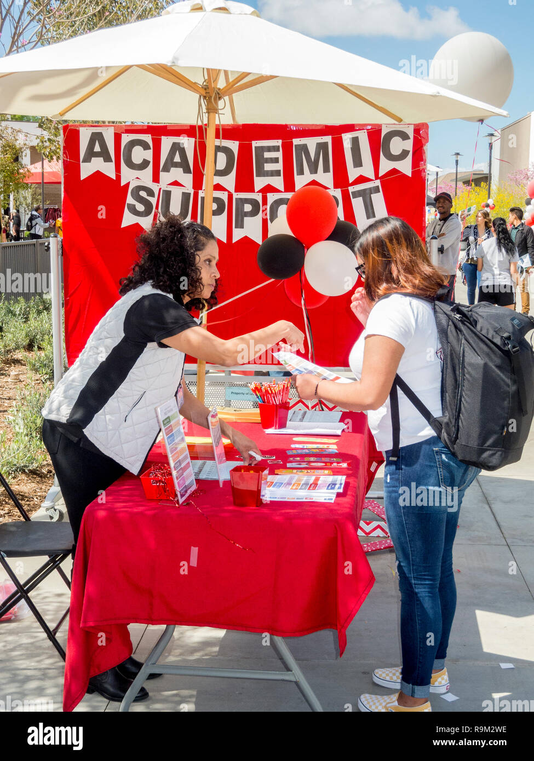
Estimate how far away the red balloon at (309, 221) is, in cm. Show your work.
Edges: (307, 186), (307, 248)
True size ≈ 34.0 cm
Size in pixels = 248 − 186 = 62 px
Focal length ≈ 710 px
Distance = focal length × true size ÷ size in pixels = 710 × 34.0 ÷ 62 = 389.4 cm
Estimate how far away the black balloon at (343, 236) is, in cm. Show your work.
Edges: (326, 238), (354, 252)
True size ≈ 17.4 cm
Size in pixels = √((354 − 326)² + (252 − 238)²) = 31 px
Distance = focal length × true size ÷ size in pixels = 710 × 17.4 ÷ 31 = 398.5 cm
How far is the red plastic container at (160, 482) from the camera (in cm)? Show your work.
Edges: (159, 463), (159, 500)
True size ≈ 11.7 cm
Size in pixels = 500 − 463 = 37 px
Distance = focal length × true size ÷ size in pixels = 710 × 11.7 ÷ 37 = 224.5 cm
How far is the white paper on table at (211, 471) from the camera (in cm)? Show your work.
Edges: (191, 464), (242, 465)
True size ≈ 19.0 cm
Size in pixels = √((242 − 191)² + (465 − 464)²) = 51 px
Distance = focal length × true size ÷ size in pixels = 710 × 19.0 ÷ 51 = 264.5 cm
